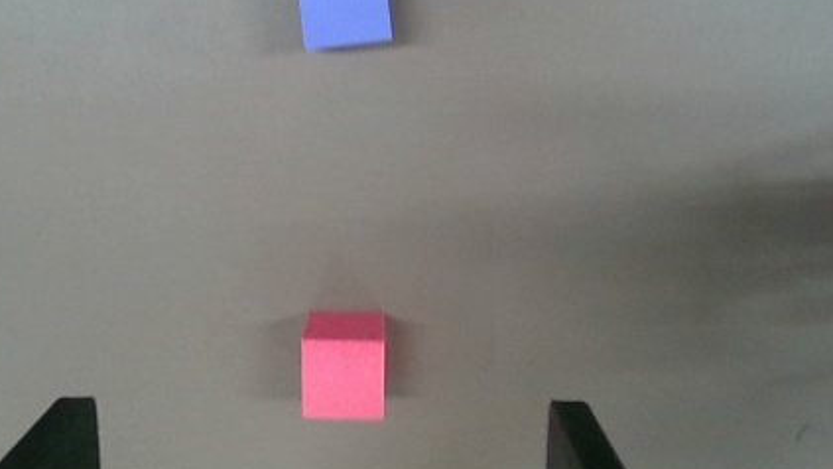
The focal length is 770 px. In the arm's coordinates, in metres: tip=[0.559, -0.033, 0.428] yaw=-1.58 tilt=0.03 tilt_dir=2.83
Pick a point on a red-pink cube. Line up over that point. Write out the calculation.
Red-pink cube: at (345, 343)
Going straight down, the gripper lands at: (362, 172)
Error right in the picture ≈ -0.014 m
Error up in the picture ≈ -0.118 m
Picture right, in the arm's axes = (cos(yaw), sin(yaw)) = (cos(-1.58), sin(-1.58)) = (-0.009, -1.000)
Picture up, in the arm's axes = (-sin(yaw), cos(yaw)) = (1.000, -0.009)
Move = error right · picture right + error up · picture up = -0.014 · (-0.009, -1.000) + (-0.118) · (1.000, -0.009) = (-0.118, 0.015) m
New position = tip + move = (0.559, -0.033) + (-0.118, 0.015) = (0.441, -0.018) m
Distance to move = √((-0.118)² + 0.015²) = 0.119 m
Lined up already (within 0.02 m)? 0.119 ≥ 0.02, so no
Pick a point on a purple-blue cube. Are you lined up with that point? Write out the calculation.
Purple-blue cube: at (345, 0)
Going straight down, the gripper lands at: (362, 172)
Error right in the picture ≈ -0.007 m
Error up in the picture ≈ 0.126 m
Picture right, in the arm's axes = (cos(yaw), sin(yaw)) = (cos(-1.58), sin(-1.58)) = (-0.009, -1.000)
Picture up, in the arm's axes = (-sin(yaw), cos(yaw)) = (1.000, -0.009)
Move = error right · picture right + error up · picture up = -0.007 · (-0.009, -1.000) + 0.126 · (1.000, -0.009) = (0.126, 0.006) m
New position = tip + move = (0.559, -0.033) + (0.126, 0.006) = (0.685, -0.027) m
Distance to move = √(0.126² + 0.006²) = 0.126 m
Lined up (within 0.02 m)? 0.126 ≥ 0.02, so no
